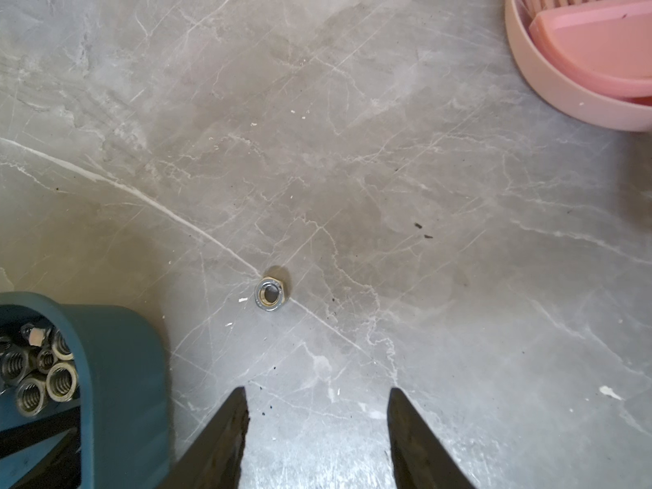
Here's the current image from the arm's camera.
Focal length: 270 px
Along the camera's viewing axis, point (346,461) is 16.3 cm out.
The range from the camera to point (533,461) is 15.6 cm.
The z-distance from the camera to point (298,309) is 17.6 cm.
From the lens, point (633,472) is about 15.2 cm away.
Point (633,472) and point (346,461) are 14.8 cm apart.
